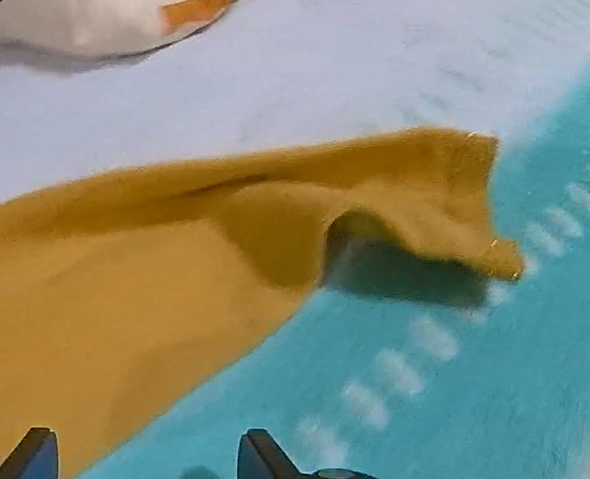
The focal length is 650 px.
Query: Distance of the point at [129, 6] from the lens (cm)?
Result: 29.5 centimeters
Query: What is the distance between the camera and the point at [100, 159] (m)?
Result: 0.256 meters
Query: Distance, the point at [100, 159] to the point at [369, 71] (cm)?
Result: 12.8 centimeters
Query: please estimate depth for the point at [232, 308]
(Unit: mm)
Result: 206 millimeters
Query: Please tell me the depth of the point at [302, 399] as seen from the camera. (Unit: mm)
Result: 188 millimeters
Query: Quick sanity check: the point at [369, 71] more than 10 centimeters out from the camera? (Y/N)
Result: Y
